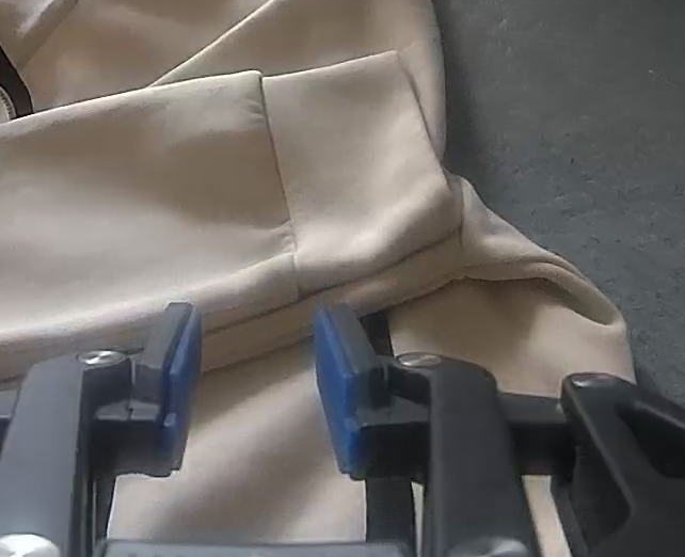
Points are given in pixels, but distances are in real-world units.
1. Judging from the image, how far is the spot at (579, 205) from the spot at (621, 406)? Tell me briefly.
I'd say 9.0 inches.
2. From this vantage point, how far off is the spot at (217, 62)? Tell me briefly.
Its depth is about 14.4 inches.
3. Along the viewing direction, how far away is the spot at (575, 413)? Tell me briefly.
The camera is 3.3 inches from the spot at (575, 413).
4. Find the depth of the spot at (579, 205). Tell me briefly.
Its depth is about 11.8 inches.
